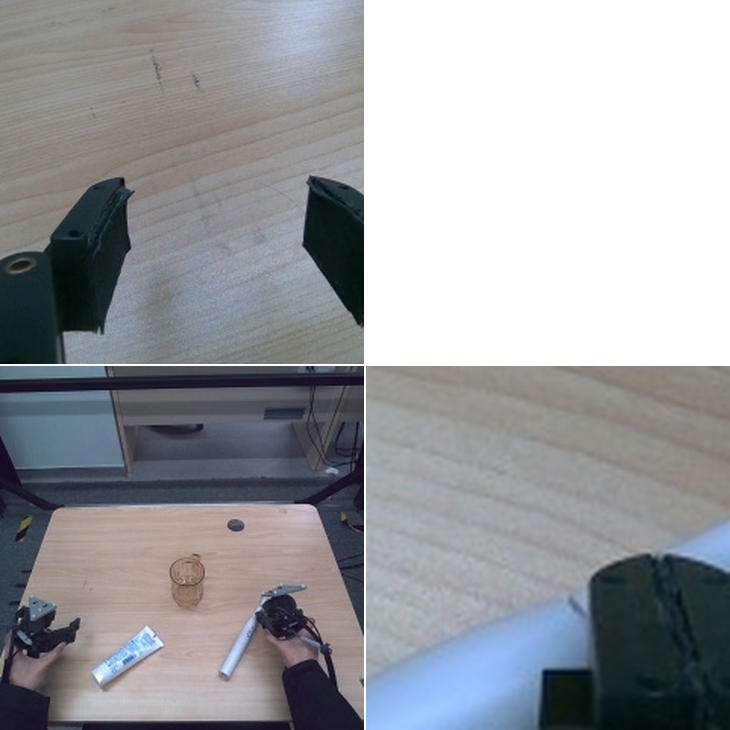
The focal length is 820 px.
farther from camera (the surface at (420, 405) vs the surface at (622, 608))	the surface at (420, 405)
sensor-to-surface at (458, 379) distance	0.148 m
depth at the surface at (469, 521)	0.138 m
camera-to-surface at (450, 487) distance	0.140 m
